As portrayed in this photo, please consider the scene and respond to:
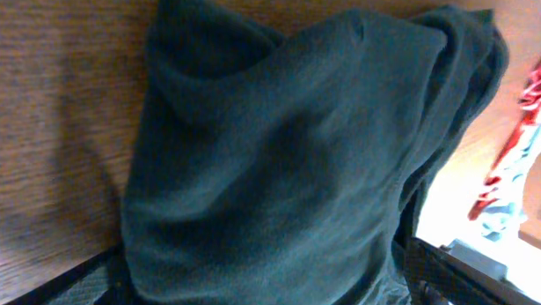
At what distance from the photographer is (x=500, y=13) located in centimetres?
20.8

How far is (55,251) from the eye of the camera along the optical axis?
0.262 feet

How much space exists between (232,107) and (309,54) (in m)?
0.027

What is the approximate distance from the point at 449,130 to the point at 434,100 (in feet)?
0.126

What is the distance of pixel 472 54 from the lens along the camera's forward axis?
14.4 cm

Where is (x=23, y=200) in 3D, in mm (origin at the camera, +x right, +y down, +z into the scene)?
(-60, 12, 69)

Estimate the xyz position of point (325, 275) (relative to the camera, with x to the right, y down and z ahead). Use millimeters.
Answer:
(24, 54, 125)

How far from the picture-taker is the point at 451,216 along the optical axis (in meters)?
0.535

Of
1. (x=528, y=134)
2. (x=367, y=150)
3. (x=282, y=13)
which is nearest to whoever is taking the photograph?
(x=282, y=13)

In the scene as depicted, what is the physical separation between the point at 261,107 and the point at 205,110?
1.6 centimetres

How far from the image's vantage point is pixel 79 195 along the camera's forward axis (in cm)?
7.7

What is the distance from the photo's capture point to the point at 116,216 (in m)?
0.087

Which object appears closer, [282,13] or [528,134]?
[282,13]

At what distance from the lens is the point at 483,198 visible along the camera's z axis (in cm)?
67.4

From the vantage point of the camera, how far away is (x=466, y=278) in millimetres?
66

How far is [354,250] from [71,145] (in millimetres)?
119

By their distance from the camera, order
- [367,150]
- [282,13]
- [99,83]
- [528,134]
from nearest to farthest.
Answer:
[99,83], [282,13], [367,150], [528,134]

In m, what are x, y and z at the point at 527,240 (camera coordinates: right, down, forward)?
(0.697, 0.237, 0.766)

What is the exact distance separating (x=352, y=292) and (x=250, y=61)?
130mm

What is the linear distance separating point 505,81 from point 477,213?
52.3cm

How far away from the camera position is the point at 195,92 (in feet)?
0.243

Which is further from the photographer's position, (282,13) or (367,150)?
(367,150)
